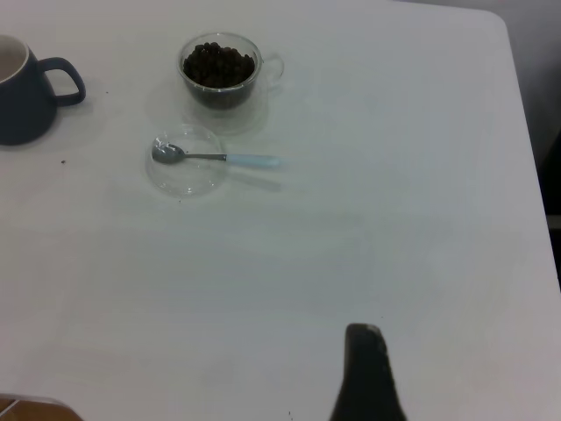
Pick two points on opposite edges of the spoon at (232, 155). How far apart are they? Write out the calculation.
Actual span: about 13.5 cm
Endpoints: (151, 152), (278, 158)
Span in the image = sqrt((278 - 151)^2 + (158 - 152)^2) = 127 px
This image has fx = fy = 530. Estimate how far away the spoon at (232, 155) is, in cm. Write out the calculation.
Distance = focal length * actual span / span in the image = 530 * 13.5 / 127 = 56.3 cm
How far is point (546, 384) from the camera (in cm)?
46.2
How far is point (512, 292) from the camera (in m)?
0.506
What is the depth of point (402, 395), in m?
0.451
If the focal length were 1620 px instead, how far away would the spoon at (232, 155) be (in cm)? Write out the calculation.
Distance = focal length * actual span / span in the image = 1620 * 13.5 / 127 = 172.2 cm
